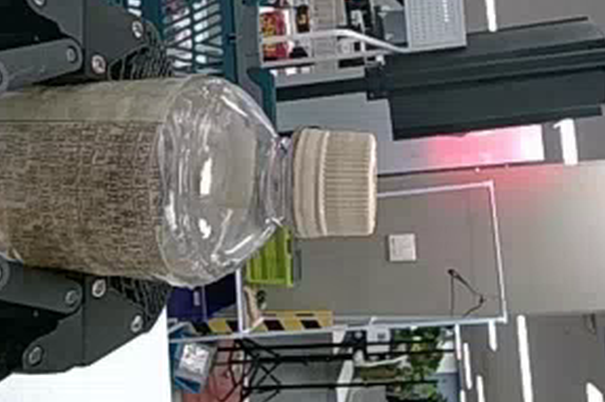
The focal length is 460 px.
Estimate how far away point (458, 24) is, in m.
1.533
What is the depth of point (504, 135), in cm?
219.0
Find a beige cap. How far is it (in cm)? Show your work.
Location: (334, 175)
Endpoints: (335, 131), (335, 234)
Span in the image = 234 - 131 = 103 px
Actual span: about 3.1 cm
Distance from the camera = focal length * actual span / span in the image = 460 * 3.1 / 103 = 13.8 cm
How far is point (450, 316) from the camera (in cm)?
211.6
